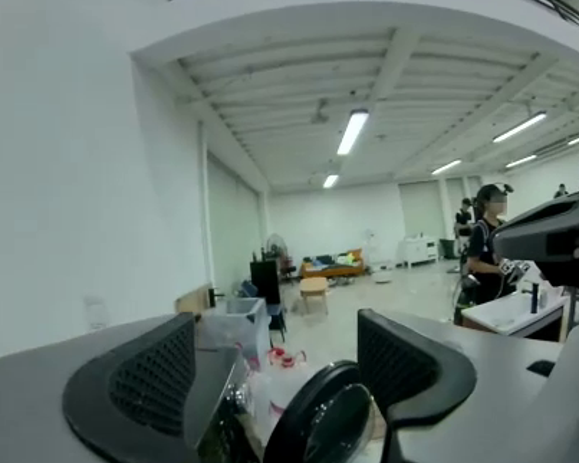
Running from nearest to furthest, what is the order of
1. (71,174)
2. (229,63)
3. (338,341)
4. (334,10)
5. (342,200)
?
1. (71,174)
2. (334,10)
3. (229,63)
4. (338,341)
5. (342,200)

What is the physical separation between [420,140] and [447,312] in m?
3.054

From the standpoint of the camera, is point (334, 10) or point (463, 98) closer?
point (334, 10)

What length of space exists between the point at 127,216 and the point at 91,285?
17.63 inches

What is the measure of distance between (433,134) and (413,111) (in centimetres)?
117.8

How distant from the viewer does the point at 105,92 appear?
0.819 m

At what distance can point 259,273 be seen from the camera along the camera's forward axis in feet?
10.499

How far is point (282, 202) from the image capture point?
5.681m

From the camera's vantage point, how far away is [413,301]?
356.4cm

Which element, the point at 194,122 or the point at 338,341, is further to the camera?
the point at 338,341

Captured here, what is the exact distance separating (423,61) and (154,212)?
278.2 cm

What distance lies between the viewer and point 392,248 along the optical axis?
564.6 cm

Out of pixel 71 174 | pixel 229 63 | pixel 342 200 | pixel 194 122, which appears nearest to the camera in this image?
pixel 71 174

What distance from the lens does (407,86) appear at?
205.8 centimetres

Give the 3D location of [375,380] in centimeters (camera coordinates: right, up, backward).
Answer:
(3.3, -5.7, -7.4)

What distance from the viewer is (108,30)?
2.325ft

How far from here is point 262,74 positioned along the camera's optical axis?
1753 mm

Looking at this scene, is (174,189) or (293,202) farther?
(293,202)

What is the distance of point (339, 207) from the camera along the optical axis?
5.644 metres

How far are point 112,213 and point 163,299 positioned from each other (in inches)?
27.12

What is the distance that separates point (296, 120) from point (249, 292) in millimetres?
2469

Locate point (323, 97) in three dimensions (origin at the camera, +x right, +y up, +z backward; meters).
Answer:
(0.425, 1.555, -2.233)

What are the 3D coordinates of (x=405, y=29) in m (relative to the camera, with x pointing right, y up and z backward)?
(0.889, 1.435, -1.092)
